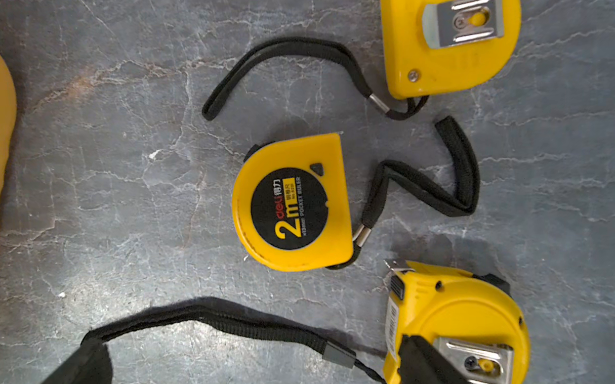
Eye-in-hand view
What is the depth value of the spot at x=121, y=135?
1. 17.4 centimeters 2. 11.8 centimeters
1
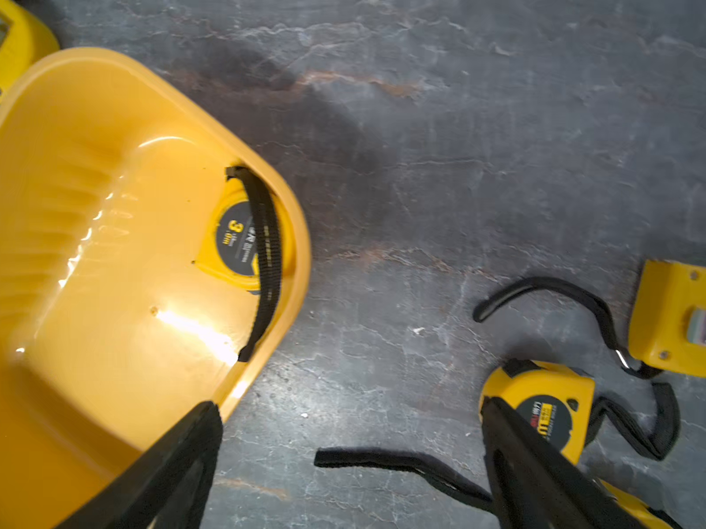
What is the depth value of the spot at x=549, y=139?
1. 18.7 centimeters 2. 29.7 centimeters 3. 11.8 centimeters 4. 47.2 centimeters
1
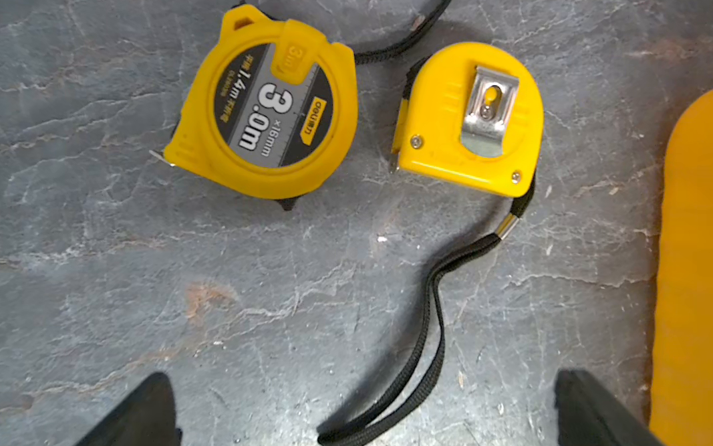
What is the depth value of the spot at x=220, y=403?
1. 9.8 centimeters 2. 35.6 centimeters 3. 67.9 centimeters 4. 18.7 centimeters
4
